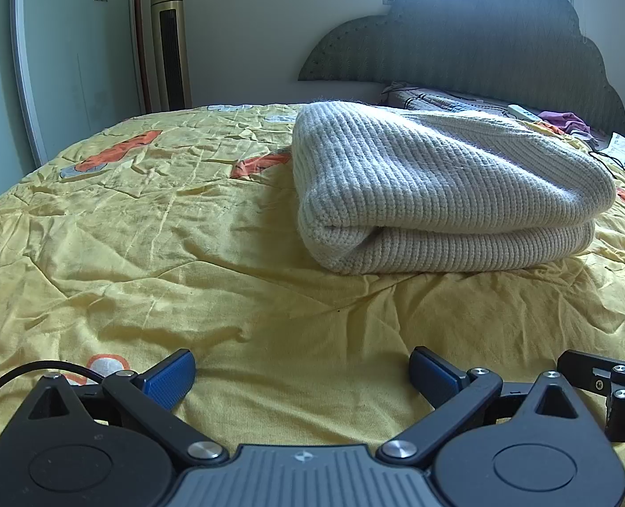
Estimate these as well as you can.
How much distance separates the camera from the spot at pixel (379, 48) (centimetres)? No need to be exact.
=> 125 centimetres
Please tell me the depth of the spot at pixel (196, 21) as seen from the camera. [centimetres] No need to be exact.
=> 113 centimetres
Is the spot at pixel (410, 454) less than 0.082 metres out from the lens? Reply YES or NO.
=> YES
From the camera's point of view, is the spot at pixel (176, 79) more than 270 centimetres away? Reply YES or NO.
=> NO
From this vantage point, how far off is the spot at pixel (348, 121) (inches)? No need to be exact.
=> 8 inches
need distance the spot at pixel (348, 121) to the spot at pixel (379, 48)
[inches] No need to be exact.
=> 53 inches
